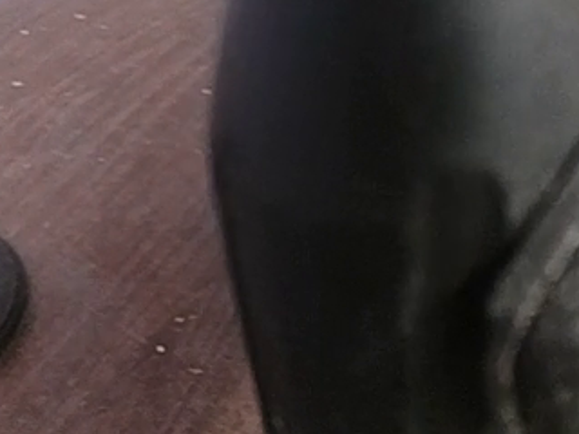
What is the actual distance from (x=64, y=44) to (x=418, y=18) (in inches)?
22.29

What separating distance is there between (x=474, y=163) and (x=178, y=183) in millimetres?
395

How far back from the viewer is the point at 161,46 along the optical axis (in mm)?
532

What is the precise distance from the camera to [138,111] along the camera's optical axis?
1.543 ft

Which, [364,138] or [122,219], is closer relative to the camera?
[364,138]

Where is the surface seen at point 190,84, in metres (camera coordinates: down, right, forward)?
(-0.109, -0.084, 0.495)

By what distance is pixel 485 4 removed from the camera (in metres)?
0.033

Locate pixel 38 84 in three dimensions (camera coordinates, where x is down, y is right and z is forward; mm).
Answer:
(-109, -221, 493)

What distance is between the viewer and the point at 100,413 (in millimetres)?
309

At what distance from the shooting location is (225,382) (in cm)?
32.3

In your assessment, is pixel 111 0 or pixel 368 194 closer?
pixel 368 194

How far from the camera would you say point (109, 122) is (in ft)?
1.515

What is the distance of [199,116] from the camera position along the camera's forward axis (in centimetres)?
46.8

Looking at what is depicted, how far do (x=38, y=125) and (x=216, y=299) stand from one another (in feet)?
0.722

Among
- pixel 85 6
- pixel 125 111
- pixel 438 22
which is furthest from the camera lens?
pixel 85 6

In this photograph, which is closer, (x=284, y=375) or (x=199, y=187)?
(x=284, y=375)

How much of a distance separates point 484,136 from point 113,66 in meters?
0.518

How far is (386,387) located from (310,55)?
2.7cm

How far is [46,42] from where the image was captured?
53.5cm

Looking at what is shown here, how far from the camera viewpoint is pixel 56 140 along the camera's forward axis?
17.58 inches

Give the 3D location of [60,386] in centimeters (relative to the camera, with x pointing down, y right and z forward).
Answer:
(9.5, -12.9, 31.9)

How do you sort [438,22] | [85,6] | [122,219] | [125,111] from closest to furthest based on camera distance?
1. [438,22]
2. [122,219]
3. [125,111]
4. [85,6]
